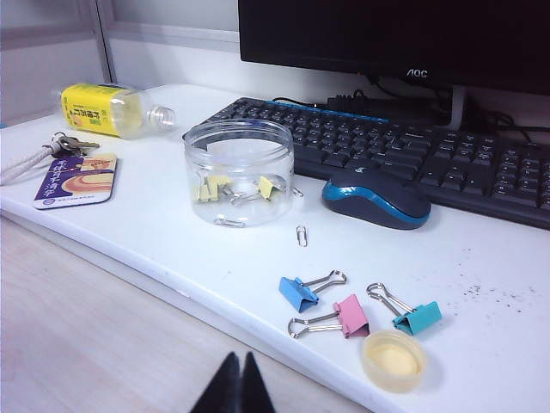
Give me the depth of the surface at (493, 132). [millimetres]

518

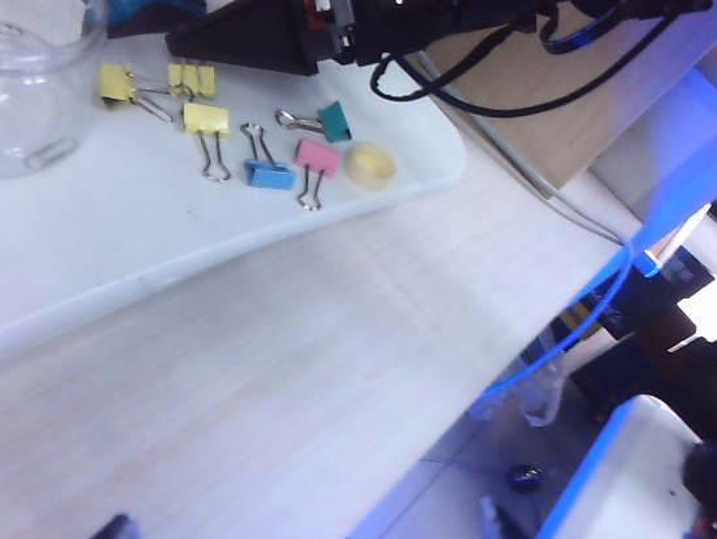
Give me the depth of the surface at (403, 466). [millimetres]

351

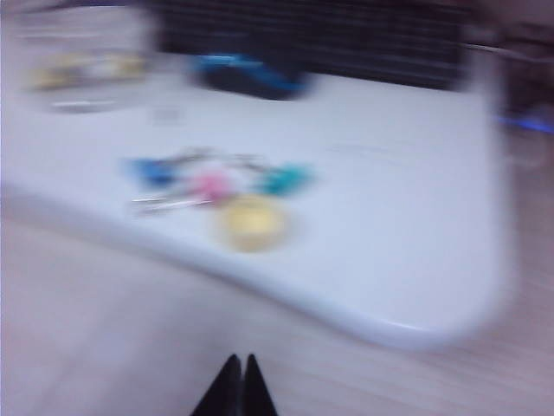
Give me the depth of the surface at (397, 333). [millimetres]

170

